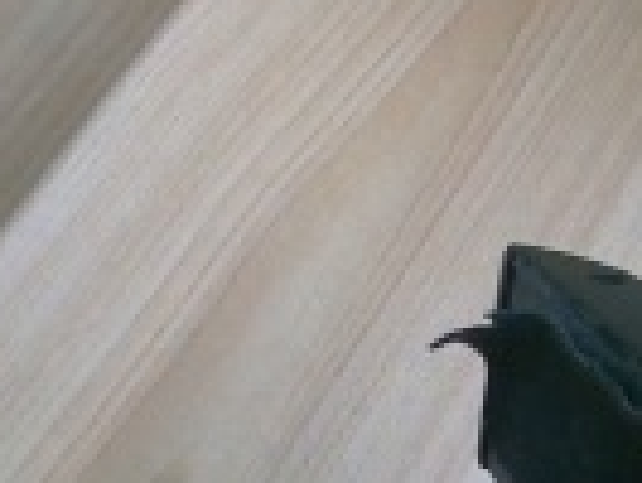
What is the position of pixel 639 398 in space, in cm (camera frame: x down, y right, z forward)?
(1.3, 2.5, 8.8)

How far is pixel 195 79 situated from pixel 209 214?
0.095 feet

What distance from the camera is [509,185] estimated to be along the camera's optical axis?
21.3 centimetres

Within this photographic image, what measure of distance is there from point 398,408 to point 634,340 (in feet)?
0.33

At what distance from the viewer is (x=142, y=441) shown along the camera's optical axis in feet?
0.57

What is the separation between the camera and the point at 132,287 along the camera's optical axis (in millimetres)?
186

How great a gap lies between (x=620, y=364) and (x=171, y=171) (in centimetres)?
12.1

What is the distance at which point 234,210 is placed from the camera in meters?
0.20

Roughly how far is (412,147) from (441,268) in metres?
0.03

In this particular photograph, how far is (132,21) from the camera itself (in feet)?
0.69

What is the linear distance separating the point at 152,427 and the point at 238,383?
1.7 cm

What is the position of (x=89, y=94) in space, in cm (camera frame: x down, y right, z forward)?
(-2.8, -4.5, 20.0)

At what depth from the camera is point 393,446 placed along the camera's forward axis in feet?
0.61

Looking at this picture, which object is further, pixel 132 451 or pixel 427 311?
pixel 427 311

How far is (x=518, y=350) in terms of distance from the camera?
0.11 meters

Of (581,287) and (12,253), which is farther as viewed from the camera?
(12,253)

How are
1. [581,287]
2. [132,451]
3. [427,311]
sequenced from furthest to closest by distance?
[427,311] → [132,451] → [581,287]

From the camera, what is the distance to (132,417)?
0.578ft

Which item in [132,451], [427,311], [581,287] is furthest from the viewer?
[427,311]

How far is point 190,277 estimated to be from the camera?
0.621 feet

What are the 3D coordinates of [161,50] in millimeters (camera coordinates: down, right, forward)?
(-37, -32, 208)

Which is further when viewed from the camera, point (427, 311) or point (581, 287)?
point (427, 311)
